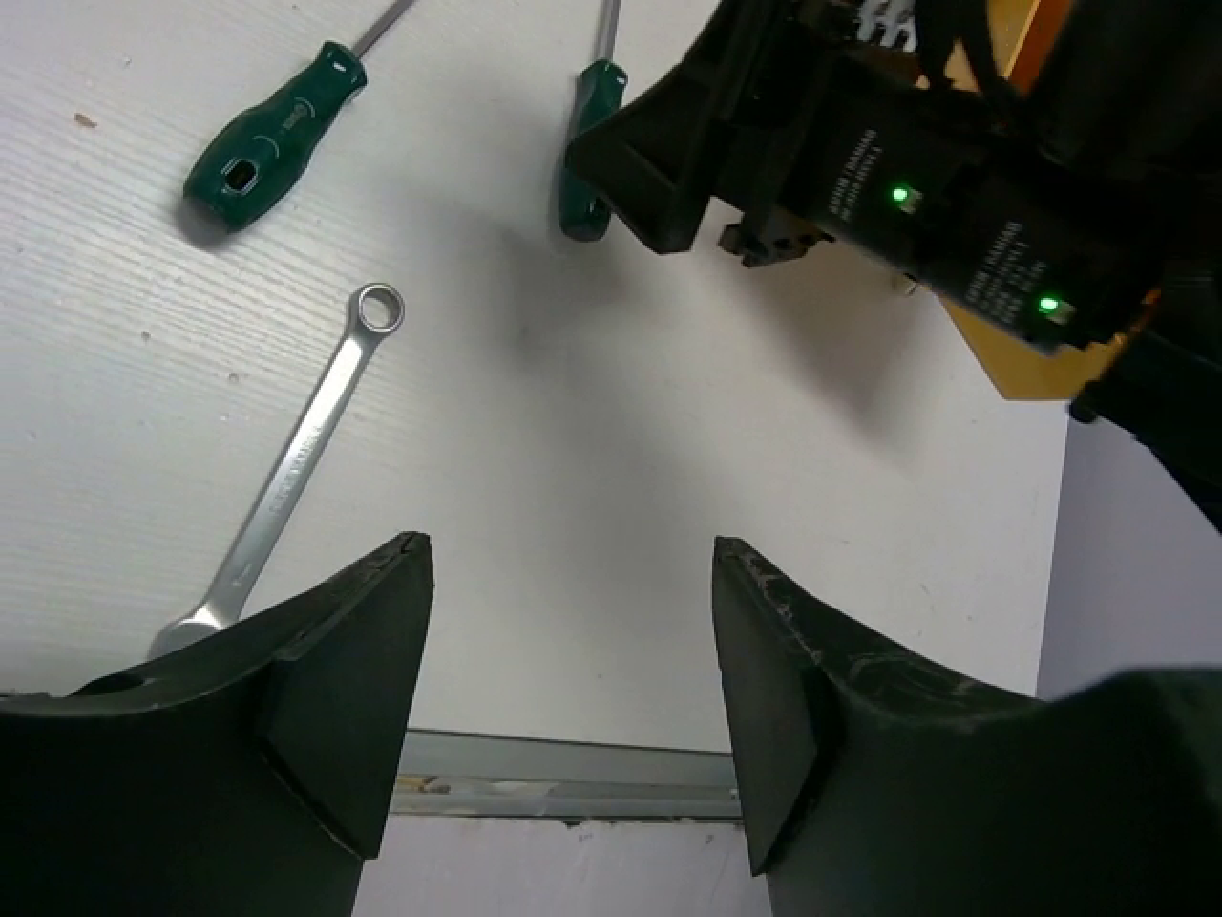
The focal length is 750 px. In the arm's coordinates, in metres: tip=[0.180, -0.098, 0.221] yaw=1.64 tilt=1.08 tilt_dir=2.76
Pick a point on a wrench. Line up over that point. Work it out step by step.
Wrench: pixel (296, 476)
Going straight down, the gripper lands at: (270, 518)
Gap right in the image ≈ 0.010 m
Gap up in the image ≈ 0.018 m
Image right, in the arm's axes = (cos(yaw), sin(yaw)) = (cos(1.64), sin(1.64)) = (-0.069, 0.998)
Image up, in the arm's axes = (-sin(yaw), cos(yaw)) = (-0.998, -0.069)
Move = gap right × image right + gap up × image up = 0.010 × (-0.069, 0.998) + 0.018 × (-0.998, -0.069) = (-0.019, 0.009) m
New position = tip + move = (0.180, -0.098) + (-0.019, 0.009) = (0.161, -0.089) m
Distance to move = √((-0.019)² + 0.009²) = 0.021 m
Lined up already (within 0.02 m)? 0.021 ≥ 0.02, so no
